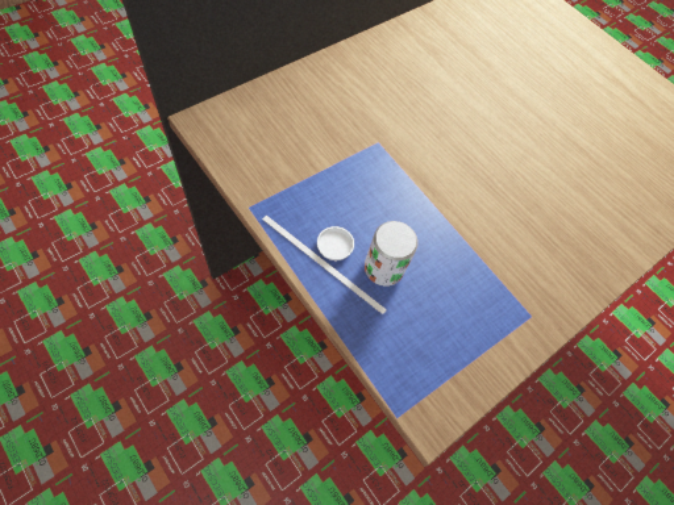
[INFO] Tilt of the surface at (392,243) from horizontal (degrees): 0
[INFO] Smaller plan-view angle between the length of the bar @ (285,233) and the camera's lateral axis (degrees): 39
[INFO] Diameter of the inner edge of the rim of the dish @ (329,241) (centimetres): 6
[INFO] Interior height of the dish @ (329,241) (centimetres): 1
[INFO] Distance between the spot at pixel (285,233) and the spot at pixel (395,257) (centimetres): 23
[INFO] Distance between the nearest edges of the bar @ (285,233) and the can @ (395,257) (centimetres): 3
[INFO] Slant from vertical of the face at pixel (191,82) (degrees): 0
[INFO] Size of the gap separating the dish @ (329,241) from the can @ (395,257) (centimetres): 3
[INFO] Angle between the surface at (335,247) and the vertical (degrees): 89
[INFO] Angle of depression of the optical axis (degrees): 62
